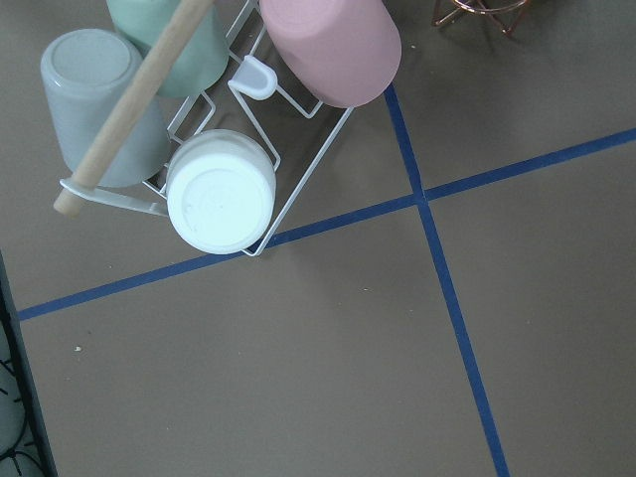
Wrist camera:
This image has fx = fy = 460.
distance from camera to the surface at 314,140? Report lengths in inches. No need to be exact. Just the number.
16

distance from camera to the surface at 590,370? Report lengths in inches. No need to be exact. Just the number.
15

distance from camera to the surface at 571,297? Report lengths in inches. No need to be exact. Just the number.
15

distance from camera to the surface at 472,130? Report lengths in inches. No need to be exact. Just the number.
16

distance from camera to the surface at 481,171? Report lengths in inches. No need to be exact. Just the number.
16

